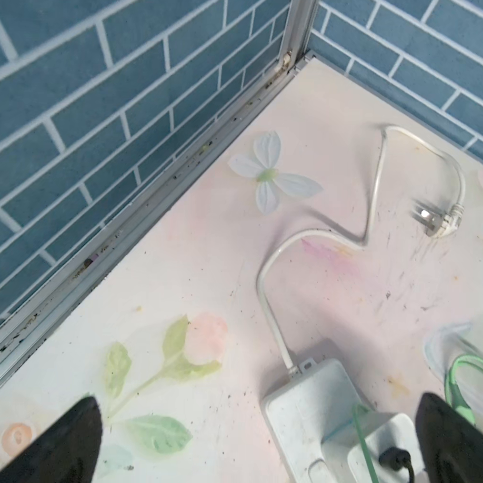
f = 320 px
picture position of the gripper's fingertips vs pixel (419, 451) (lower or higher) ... higher
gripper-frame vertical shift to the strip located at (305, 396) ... 6 inches down
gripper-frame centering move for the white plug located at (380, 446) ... 3 inches to the right, then 5 inches down
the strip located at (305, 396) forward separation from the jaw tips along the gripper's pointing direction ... 5 inches
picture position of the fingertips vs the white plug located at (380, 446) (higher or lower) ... higher
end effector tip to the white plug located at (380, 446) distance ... 7 inches
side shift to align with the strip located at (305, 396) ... 2 inches to the right
